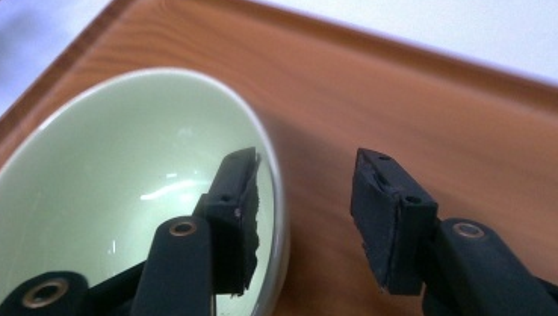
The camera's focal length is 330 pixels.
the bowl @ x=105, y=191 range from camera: 16.4 cm
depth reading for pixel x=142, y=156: 16.3 cm
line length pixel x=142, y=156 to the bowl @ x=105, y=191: 2.6 cm
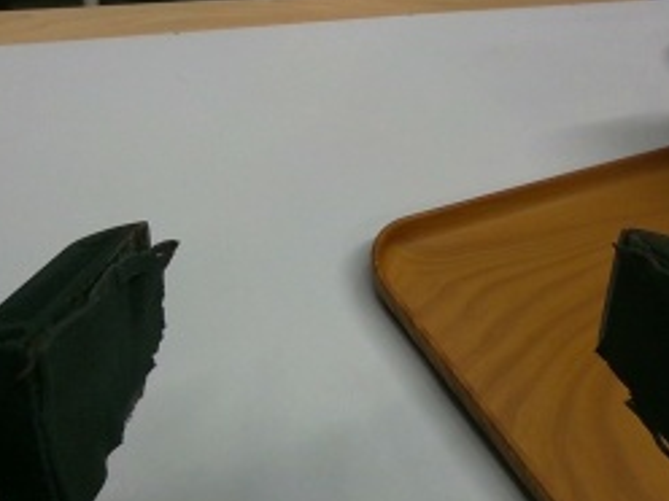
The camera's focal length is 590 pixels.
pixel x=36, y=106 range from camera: 31.1 cm
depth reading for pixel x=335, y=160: 31.9 cm
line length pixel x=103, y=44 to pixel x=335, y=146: 17.4 cm
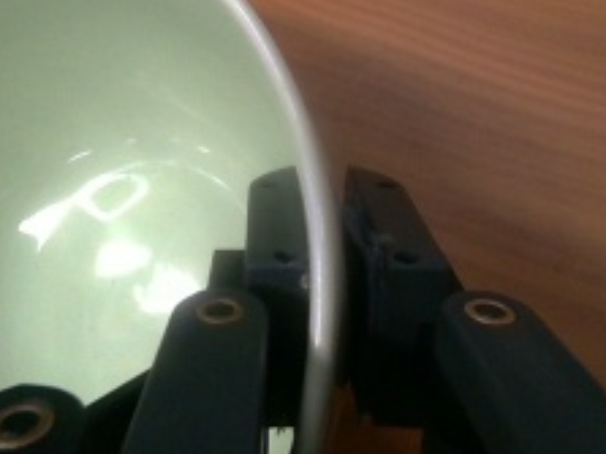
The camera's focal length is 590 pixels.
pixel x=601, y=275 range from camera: 11.3 cm
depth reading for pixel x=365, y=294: 7.8 cm
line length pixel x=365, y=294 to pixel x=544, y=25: 8.6 cm
